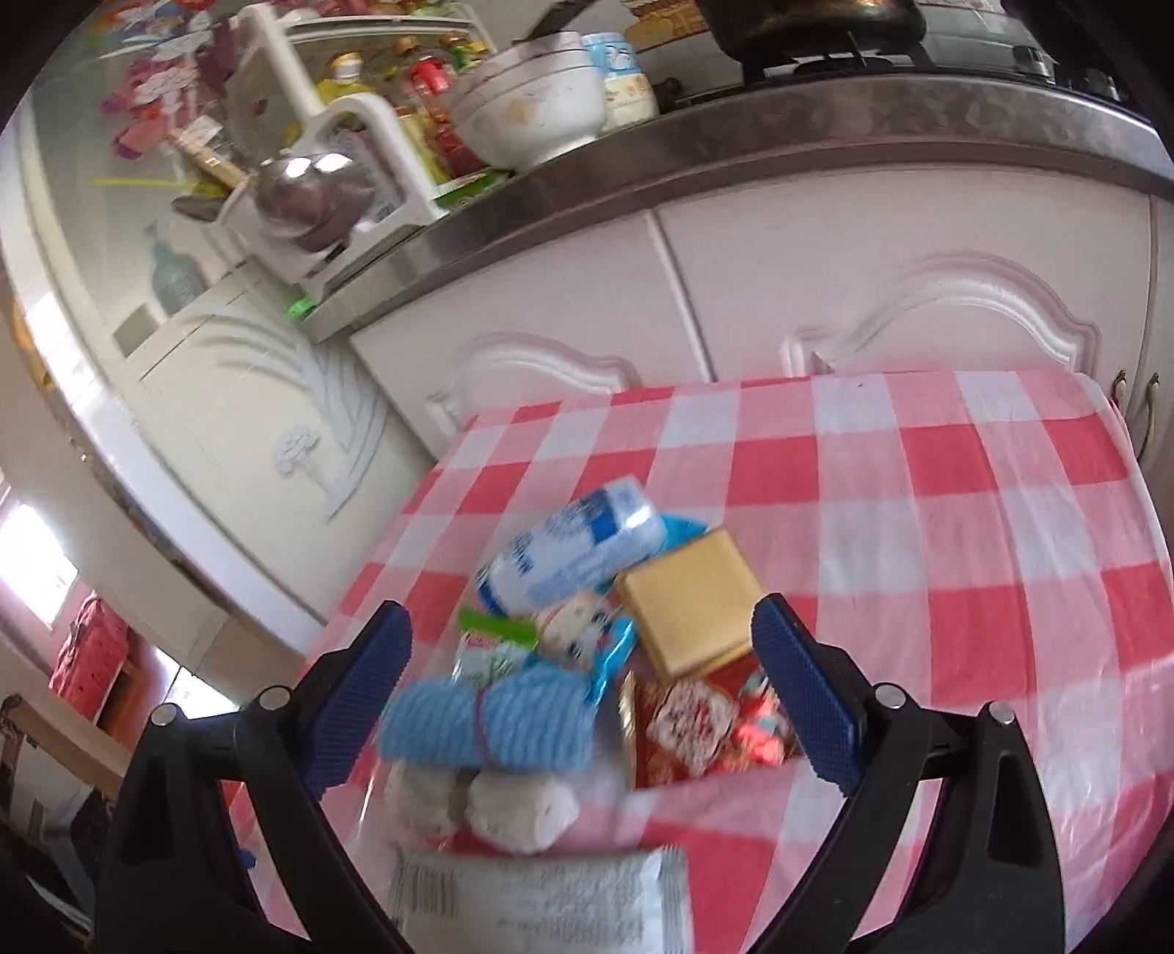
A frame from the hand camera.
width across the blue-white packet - 39mm
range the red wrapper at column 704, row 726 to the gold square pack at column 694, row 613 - 52mm
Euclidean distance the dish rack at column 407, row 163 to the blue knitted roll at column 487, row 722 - 391mm
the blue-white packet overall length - 96mm
